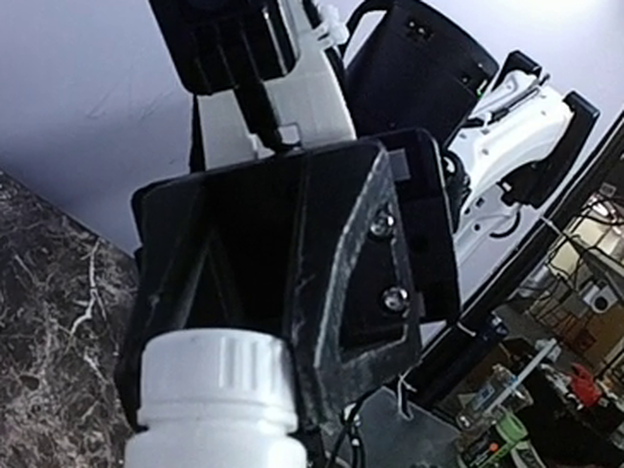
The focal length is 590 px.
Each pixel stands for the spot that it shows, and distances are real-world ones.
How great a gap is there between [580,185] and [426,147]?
74.3 cm

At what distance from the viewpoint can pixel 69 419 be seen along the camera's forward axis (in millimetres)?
415

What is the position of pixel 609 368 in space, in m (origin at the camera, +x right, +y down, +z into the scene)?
(2.786, 1.253, 4.924)

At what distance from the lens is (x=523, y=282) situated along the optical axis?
857 mm

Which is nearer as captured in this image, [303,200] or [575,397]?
[303,200]

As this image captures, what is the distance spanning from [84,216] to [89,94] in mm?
164

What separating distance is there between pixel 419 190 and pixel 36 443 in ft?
1.12

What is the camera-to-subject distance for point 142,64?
0.67m

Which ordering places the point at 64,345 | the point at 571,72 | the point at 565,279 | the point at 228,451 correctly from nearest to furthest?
the point at 228,451 → the point at 64,345 → the point at 571,72 → the point at 565,279

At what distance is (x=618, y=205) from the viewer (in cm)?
88.0

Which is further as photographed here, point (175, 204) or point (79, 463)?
point (79, 463)

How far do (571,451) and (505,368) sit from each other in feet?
9.54

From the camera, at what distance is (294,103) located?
0.18 m

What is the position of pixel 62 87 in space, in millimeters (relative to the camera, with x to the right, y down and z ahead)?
(-308, -182, 668)

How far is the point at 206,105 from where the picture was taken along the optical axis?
0.589 feet

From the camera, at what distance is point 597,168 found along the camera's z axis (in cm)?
81.3

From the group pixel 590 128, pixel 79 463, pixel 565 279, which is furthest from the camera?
pixel 565 279

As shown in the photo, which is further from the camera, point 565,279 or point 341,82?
point 565,279

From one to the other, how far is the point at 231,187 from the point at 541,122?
0.33 meters

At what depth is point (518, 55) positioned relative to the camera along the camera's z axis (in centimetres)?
47.2

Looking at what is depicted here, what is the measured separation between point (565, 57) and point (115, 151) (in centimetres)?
62.3

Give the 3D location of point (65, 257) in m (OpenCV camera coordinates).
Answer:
(-0.263, 0.027, 0.591)

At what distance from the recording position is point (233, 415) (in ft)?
0.30
